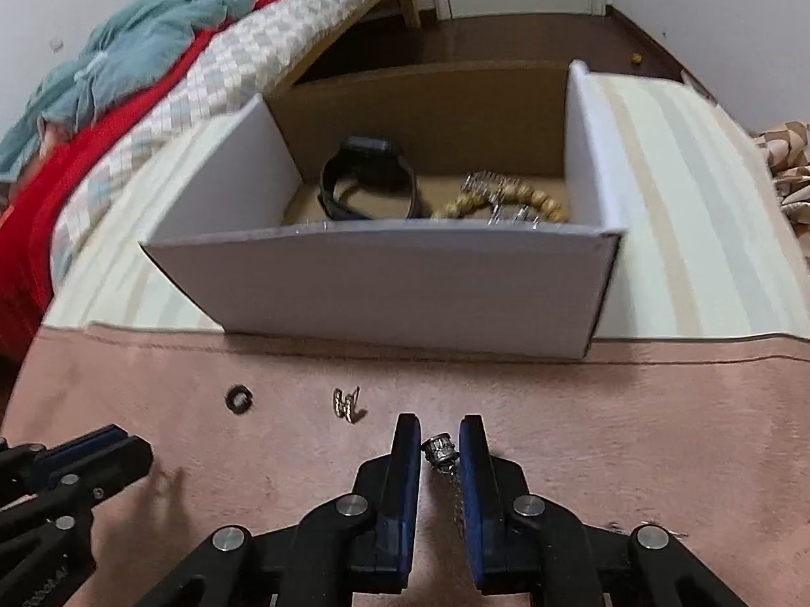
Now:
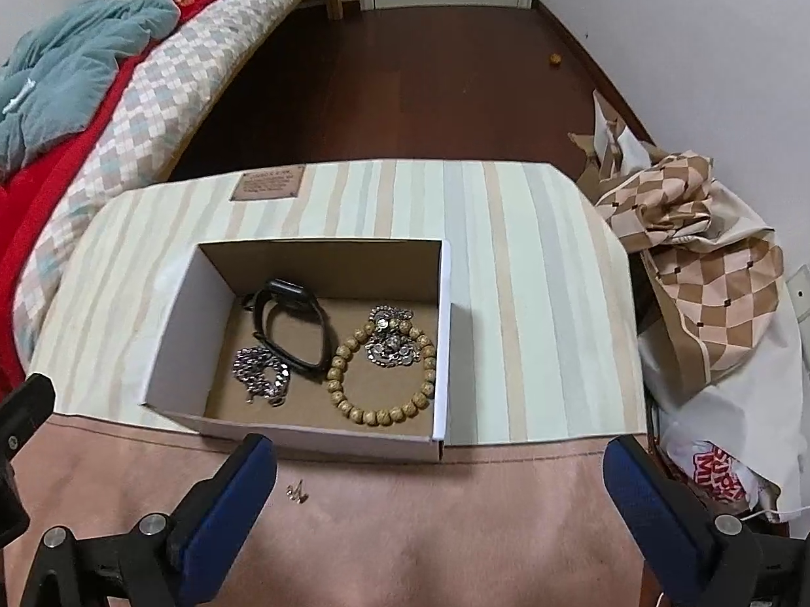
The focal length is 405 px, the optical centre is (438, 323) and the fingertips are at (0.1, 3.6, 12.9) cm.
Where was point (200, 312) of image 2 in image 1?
[253, 171]
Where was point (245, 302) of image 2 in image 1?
[313, 183]
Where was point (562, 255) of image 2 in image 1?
[698, 144]
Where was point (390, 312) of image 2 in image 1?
[502, 178]
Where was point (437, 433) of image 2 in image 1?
[610, 228]
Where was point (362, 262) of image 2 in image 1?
[465, 108]
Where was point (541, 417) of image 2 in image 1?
[714, 310]
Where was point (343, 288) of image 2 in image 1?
[438, 158]
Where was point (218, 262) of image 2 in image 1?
[282, 119]
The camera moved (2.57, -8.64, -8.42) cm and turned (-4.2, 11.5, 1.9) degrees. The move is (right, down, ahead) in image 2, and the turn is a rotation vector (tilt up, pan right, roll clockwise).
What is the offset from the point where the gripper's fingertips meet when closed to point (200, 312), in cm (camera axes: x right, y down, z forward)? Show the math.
Same point in image 1: (253, 171)
Lens distortion: too large to triangulate
Depth by eye: about 25.2 cm
Right of the camera: about -17.0 cm
Down from the camera: about -0.8 cm
Offset = (right, down, depth) - fingertips = (-17.0, -0.8, 25.2) - (0.1, 3.6, 12.9) = (-17.1, -4.4, 12.3) cm
Between the fingers? no
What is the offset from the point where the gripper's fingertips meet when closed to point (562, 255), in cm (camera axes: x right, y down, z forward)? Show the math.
Same point in image 1: (698, 144)
Lens distortion: too large to triangulate
Depth by eye: about 31.8 cm
Right of the camera: about 10.1 cm
Down from the camera: about -5.6 cm
Offset = (right, down, depth) - fingertips = (10.1, -5.6, 31.8) - (0.1, 3.6, 12.9) = (10.0, -9.2, 18.9) cm
Between the fingers? no
